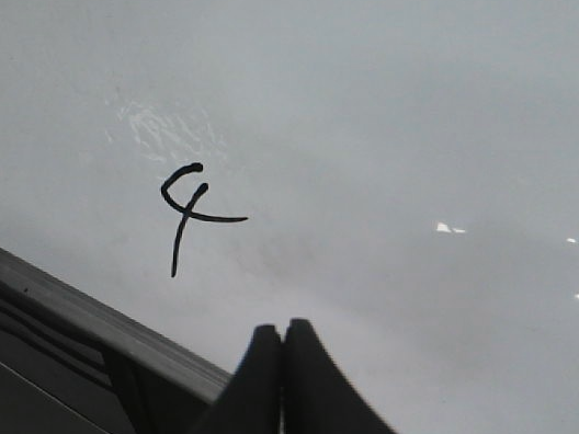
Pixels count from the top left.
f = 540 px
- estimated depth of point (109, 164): 311 millimeters
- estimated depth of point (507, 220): 236 millimeters
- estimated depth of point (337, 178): 263 millimeters
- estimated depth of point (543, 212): 230 millimeters
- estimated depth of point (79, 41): 314 millimeters
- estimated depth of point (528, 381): 237 millimeters
